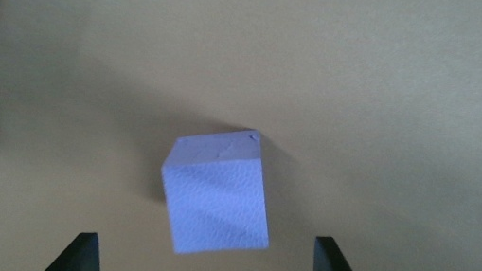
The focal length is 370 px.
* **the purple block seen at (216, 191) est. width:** 57 mm
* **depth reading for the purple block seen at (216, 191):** 213 mm
